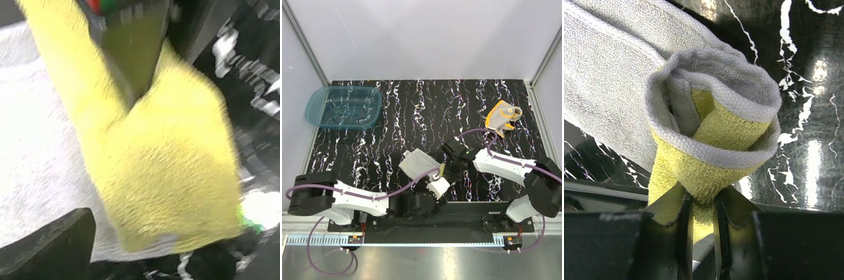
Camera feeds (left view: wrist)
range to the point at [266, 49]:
21 cm
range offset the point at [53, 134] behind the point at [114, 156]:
6 cm
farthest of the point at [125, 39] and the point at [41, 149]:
the point at [41, 149]
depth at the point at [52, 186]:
22 cm
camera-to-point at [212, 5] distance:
13 cm
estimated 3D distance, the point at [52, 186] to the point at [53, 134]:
3 cm
